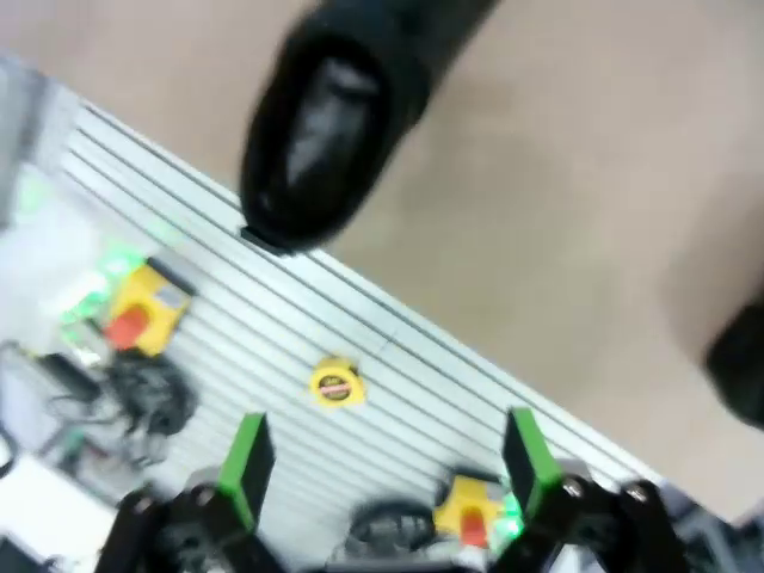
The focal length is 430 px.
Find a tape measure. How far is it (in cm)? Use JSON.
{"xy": [336, 381], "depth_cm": 49.7}
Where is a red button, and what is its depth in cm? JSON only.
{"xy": [123, 331], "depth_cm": 39.7}
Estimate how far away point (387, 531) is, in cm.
60.4
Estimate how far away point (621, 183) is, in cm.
25.9
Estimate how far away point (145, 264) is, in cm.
44.4
